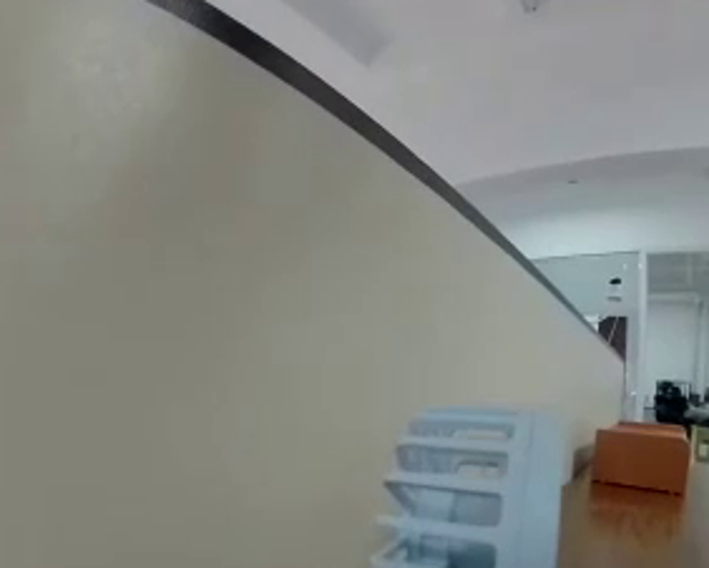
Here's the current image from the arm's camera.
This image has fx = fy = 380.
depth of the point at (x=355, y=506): 16.2 centimetres
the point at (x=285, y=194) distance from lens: 16.2 centimetres
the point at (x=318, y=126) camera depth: 17.7 centimetres
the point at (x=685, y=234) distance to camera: 282.9 centimetres
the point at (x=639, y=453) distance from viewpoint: 38.9 centimetres
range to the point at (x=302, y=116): 17.2 centimetres
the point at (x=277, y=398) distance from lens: 14.6 centimetres
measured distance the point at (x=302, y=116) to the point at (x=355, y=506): 17.8 centimetres
